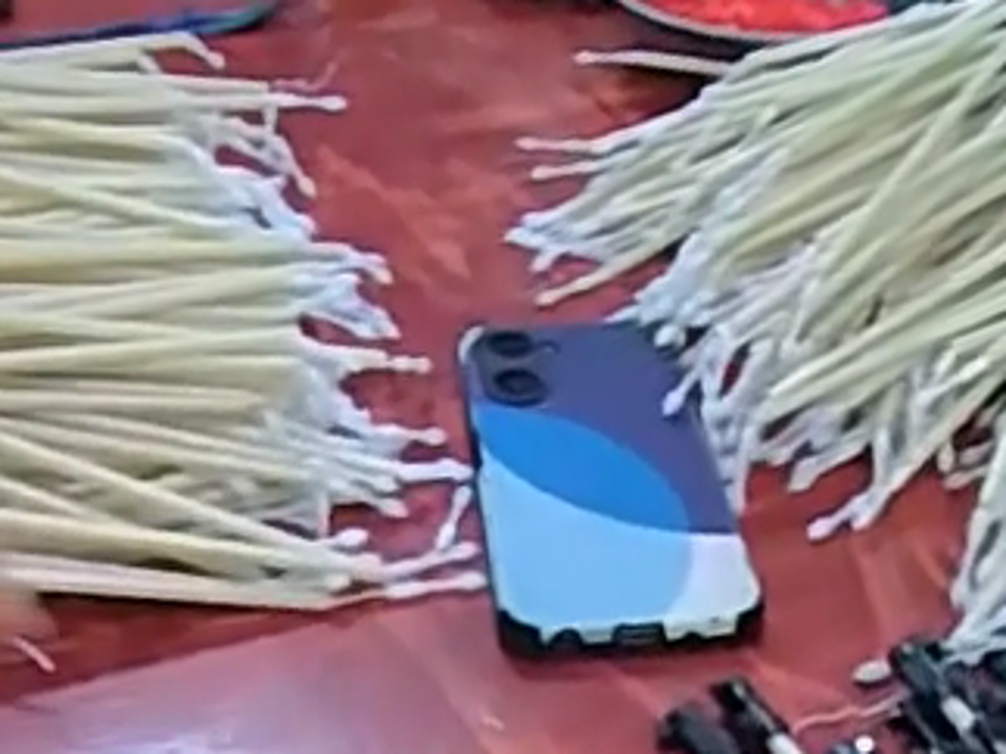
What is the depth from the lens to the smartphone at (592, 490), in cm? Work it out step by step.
Edges: (609, 322), (609, 649)
Actual size parallel to the image plane ≈ 10.7 cm
Apparent size = 649 − 322 = 327 px
Focal length ≈ 1730 px
Distance from the camera = focal length × actual size / apparent size = 1730 × 10.7 / 327 = 56.6 cm
